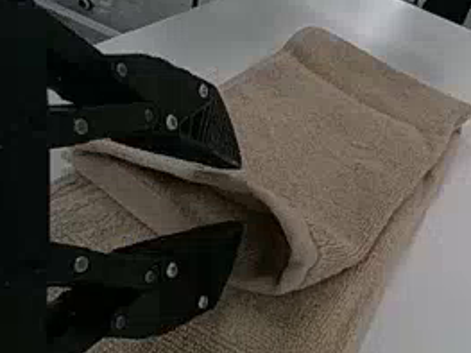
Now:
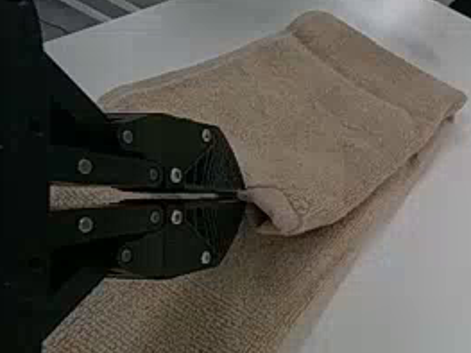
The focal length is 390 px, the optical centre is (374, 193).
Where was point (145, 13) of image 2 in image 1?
[138, 37]
